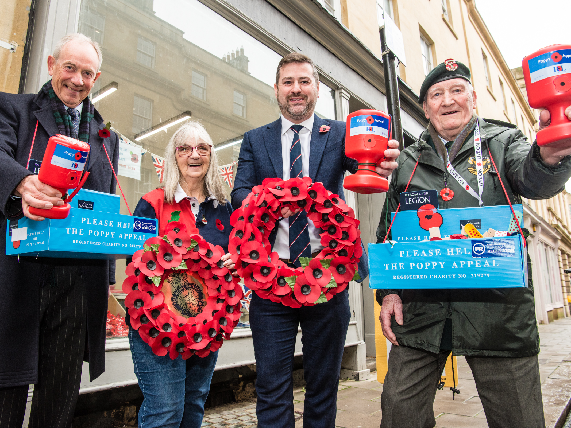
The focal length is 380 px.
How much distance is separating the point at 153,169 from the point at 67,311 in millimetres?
2583

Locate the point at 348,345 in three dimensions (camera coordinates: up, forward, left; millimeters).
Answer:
(-1828, 5287, -868)

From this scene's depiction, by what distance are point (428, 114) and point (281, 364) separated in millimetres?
1582

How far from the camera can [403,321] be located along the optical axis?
1.91 m

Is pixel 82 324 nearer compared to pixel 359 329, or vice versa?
pixel 82 324

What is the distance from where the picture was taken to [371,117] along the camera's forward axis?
1.67m

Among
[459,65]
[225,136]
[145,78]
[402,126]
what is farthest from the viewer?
[402,126]

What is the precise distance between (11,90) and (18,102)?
1372 millimetres

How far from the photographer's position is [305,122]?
2.12 meters

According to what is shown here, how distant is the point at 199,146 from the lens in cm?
227

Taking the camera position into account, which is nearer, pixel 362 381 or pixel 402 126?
pixel 362 381

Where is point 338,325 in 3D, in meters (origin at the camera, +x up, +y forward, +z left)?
(-0.54, 1.83, -0.26)

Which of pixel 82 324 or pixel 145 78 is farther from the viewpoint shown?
pixel 145 78

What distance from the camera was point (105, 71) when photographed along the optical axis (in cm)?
374

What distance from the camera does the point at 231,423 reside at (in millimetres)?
3392

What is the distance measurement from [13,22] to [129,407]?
10.7 feet

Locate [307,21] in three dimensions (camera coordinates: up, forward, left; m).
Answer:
(2.90, 5.71, -0.32)

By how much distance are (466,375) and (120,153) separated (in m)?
5.58

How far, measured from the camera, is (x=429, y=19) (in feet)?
35.9

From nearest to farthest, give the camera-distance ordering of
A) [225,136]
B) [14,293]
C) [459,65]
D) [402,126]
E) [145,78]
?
1. [14,293]
2. [459,65]
3. [145,78]
4. [225,136]
5. [402,126]

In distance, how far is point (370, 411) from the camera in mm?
3737

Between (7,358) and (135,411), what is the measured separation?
2.16 m

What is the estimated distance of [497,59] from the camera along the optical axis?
727 inches
